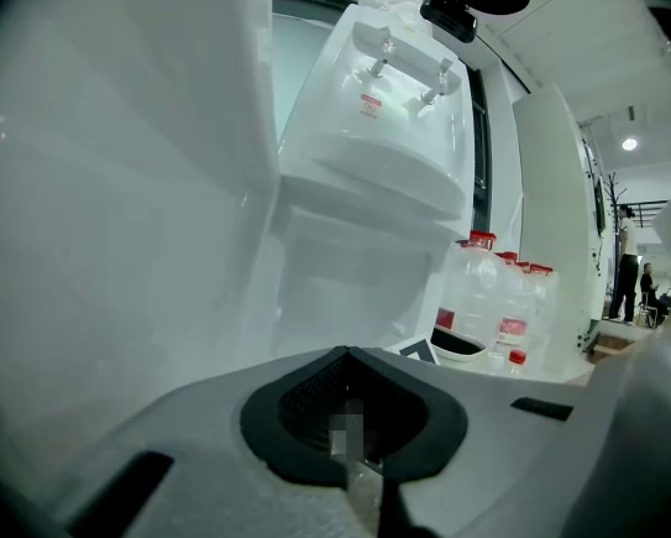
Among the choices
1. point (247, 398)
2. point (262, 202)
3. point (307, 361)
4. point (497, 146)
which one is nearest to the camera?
point (247, 398)

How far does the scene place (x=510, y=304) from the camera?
50.8 centimetres

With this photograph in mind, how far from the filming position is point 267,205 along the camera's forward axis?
0.187 metres

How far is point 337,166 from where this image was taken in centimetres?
18.6

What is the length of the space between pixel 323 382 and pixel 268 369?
27 millimetres

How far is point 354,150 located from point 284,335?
0.261m

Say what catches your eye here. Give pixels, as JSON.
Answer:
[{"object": "red-capped water bottles", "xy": [493, 302]}]

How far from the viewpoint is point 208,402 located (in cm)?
5.3

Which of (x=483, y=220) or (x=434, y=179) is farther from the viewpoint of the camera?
(x=483, y=220)

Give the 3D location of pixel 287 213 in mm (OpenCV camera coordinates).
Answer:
(-61, -69, 224)

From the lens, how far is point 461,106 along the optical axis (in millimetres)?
238

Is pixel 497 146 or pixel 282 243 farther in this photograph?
pixel 497 146

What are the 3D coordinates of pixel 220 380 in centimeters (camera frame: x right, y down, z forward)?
(-5.0, 4.9, 6.9)

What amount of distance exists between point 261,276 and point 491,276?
0.601 meters

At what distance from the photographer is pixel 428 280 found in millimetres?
287

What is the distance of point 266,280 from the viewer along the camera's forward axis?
22.6 centimetres

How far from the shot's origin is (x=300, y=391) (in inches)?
2.77
